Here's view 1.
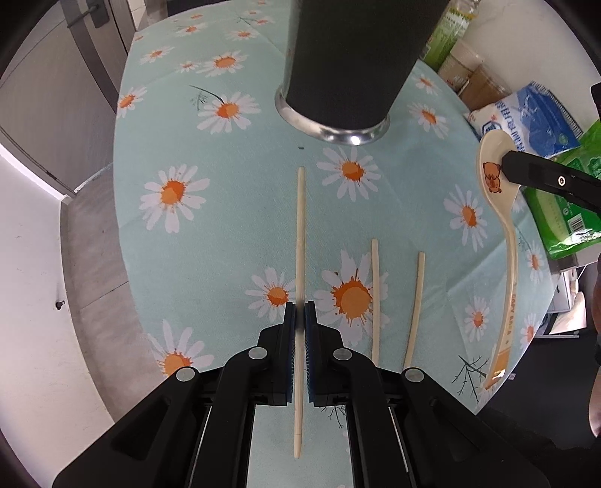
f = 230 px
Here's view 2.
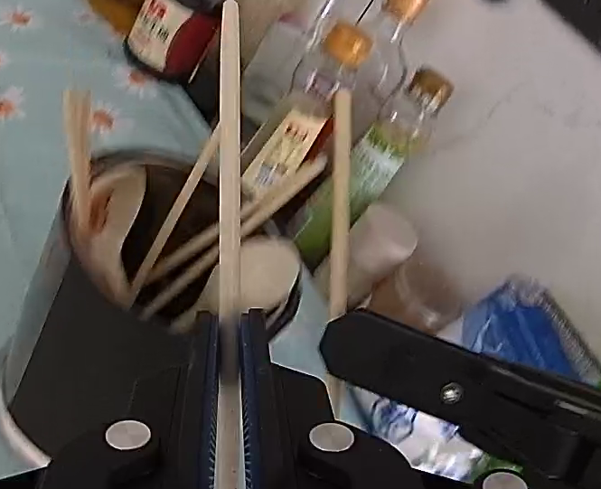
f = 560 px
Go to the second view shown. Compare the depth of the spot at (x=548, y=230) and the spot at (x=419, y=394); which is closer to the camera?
spot at (x=419, y=394)
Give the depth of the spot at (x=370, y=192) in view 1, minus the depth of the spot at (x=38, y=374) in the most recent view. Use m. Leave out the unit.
-0.046
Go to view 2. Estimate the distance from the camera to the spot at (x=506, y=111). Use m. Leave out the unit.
0.431
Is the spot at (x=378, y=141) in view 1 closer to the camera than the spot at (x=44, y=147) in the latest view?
yes
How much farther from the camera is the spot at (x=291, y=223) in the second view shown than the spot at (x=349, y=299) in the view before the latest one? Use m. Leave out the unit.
0.364
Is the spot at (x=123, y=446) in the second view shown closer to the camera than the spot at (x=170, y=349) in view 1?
yes
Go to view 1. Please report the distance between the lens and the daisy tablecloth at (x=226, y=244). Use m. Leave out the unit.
0.158
